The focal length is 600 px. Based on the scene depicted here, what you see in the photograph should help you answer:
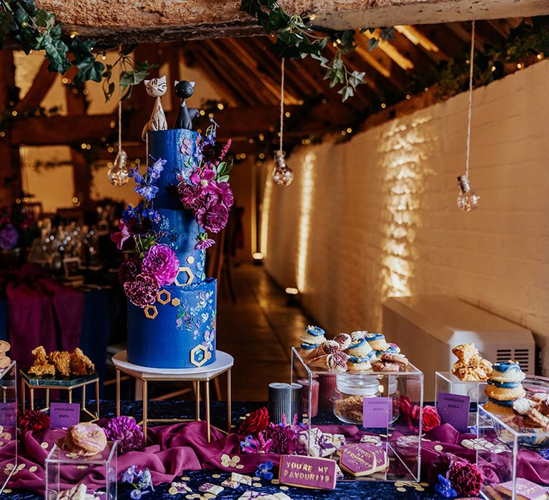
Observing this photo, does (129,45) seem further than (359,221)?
No

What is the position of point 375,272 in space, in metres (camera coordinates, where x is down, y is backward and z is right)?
(0.18, -4.90, 0.82)

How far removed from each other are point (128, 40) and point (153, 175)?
615 mm

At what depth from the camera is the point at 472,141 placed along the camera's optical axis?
3070 millimetres

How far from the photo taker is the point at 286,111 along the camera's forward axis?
585 cm

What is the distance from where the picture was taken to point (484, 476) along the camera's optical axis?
4.94 ft

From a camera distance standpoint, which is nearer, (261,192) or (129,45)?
(129,45)

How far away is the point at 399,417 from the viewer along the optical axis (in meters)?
1.63

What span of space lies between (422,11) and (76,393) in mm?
2612

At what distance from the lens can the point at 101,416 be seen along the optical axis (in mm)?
1980

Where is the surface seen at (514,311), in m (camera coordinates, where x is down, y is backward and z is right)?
(0.26, -2.61, 1.04)

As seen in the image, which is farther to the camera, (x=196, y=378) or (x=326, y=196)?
(x=326, y=196)

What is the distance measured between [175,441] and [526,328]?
155 centimetres

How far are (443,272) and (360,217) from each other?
209 centimetres

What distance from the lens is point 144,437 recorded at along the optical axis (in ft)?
5.60

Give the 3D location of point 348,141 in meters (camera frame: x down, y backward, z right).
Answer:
(-1.09, -6.00, 0.74)

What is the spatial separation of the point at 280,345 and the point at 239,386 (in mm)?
1423

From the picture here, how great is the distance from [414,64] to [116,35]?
244cm

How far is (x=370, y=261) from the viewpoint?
508cm

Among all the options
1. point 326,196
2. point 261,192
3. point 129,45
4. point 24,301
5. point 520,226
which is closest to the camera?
point 129,45

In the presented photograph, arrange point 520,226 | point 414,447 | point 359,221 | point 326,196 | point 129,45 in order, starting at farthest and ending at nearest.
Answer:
point 326,196 > point 359,221 > point 520,226 > point 129,45 > point 414,447

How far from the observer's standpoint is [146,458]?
5.25 feet

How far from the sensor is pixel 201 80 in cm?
1276
